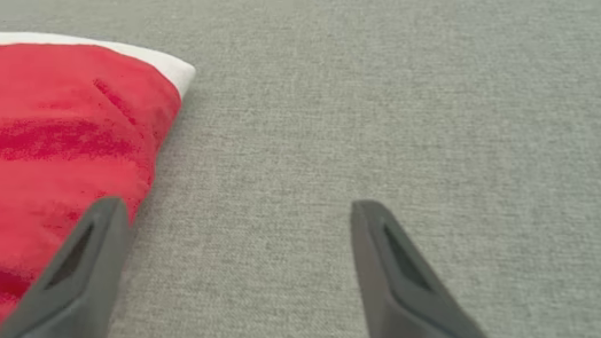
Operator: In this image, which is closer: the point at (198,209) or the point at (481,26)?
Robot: The point at (198,209).
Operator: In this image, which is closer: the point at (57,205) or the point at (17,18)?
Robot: The point at (57,205).
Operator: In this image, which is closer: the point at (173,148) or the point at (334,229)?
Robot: The point at (334,229).
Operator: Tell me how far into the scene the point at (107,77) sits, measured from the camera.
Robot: ~20.2 centimeters.
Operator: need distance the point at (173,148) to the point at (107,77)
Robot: ~3.9 centimeters.
